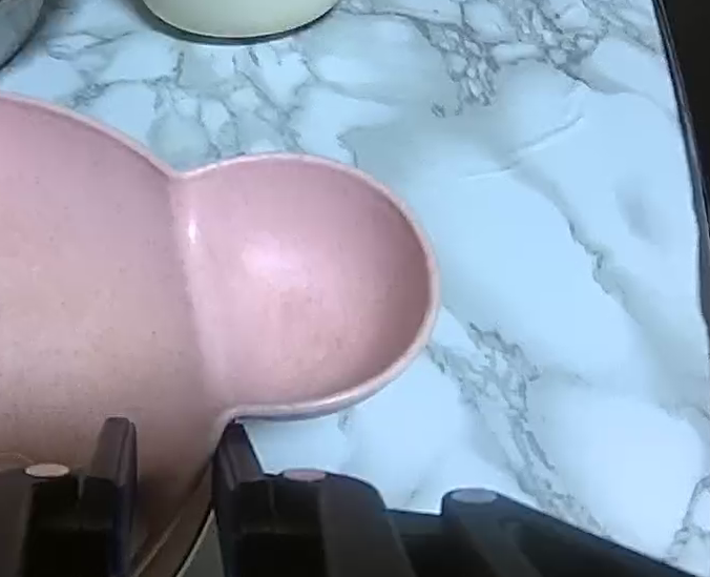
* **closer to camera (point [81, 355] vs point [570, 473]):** point [81, 355]
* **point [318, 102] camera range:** 31.8 cm
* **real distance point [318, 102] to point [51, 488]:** 24.9 cm
